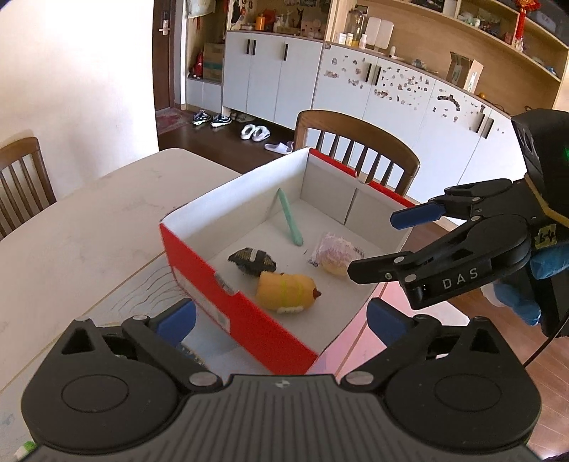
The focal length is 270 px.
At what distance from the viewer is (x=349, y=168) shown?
0.38 meters

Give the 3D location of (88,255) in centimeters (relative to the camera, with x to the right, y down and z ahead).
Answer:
(-28.5, 2.4, 30.8)

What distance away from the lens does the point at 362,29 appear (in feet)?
4.75

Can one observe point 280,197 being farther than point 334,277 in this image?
Yes

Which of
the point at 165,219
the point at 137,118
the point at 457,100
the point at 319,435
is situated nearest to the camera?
the point at 319,435

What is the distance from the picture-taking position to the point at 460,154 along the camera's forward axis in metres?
1.41

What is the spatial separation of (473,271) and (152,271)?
338 millimetres

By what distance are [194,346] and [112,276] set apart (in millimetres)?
149

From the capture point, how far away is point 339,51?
4.795 ft

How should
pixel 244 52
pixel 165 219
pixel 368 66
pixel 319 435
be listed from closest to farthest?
pixel 319 435, pixel 165 219, pixel 368 66, pixel 244 52

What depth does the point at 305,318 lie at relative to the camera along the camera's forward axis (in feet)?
0.97

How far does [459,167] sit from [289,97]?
53.62 inches

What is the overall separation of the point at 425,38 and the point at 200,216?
2.03 meters

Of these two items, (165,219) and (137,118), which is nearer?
(165,219)

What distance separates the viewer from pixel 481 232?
10.8 cm

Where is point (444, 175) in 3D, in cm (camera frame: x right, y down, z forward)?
(108.6, -43.6, 155.5)

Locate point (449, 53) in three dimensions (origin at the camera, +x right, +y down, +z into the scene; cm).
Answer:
(114.8, -130.3, 125.7)

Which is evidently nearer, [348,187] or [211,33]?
[348,187]

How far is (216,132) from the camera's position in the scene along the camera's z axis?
86.24 inches

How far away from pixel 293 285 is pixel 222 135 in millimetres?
2181

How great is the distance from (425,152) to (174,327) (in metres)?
1.86

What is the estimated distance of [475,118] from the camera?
1.23 metres

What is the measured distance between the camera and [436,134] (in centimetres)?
144.1
